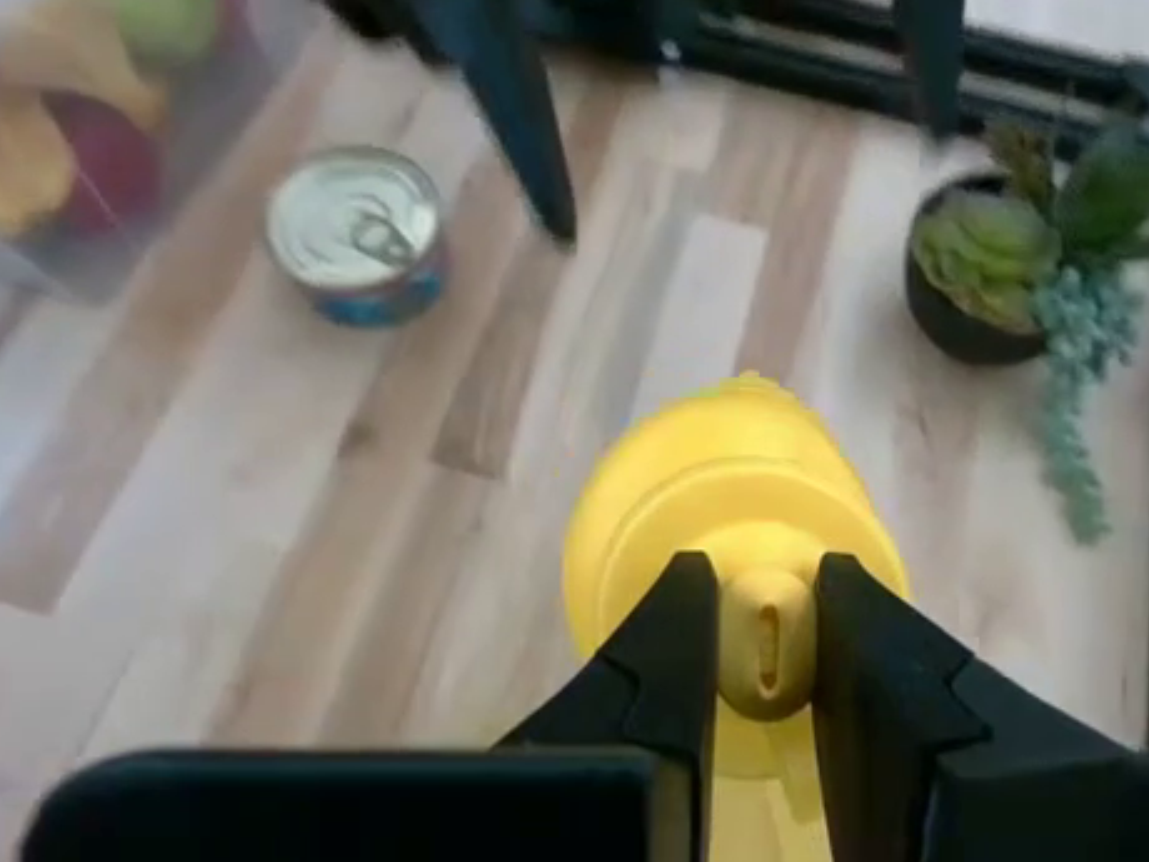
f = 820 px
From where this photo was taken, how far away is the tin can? It's 40.1 cm away.
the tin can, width I'd say 8.2 cm.
